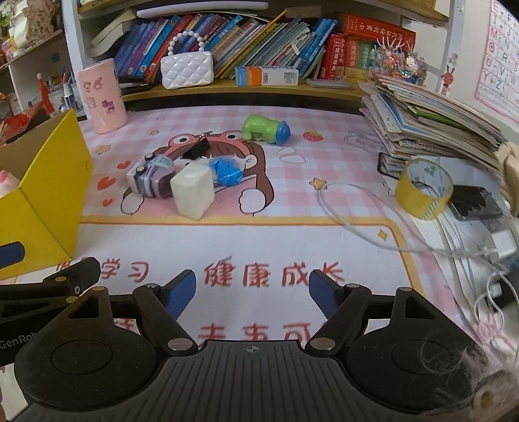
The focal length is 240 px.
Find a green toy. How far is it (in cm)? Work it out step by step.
Location: (258, 128)
Opposite edges: (243, 126), (290, 133)
Apparent size = √((290 − 243)² + (133 − 126)²) = 48 px
Real size ≈ 7.6 cm
Depth = focal length × real size ÷ apparent size = 240 × 7.6 ÷ 48 = 38.0 cm
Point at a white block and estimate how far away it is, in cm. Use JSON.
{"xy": [191, 185], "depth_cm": 24.3}
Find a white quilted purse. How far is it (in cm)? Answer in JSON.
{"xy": [184, 69], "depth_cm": 47.0}
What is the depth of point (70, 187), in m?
0.260
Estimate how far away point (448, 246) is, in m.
0.238
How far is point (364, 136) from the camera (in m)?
0.425
